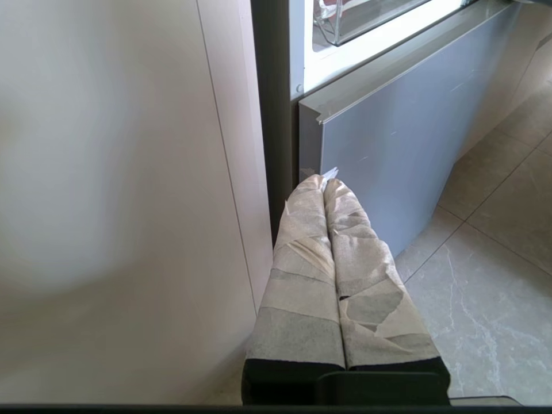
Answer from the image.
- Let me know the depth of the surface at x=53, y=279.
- Looks like 43.5cm.
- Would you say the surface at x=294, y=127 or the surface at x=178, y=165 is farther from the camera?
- That would be the surface at x=294, y=127.
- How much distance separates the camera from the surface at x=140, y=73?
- It's about 36.6cm away.
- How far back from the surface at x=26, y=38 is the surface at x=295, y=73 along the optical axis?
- Close to 21.1cm.
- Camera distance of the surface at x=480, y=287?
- Somewhere near 121.2cm.
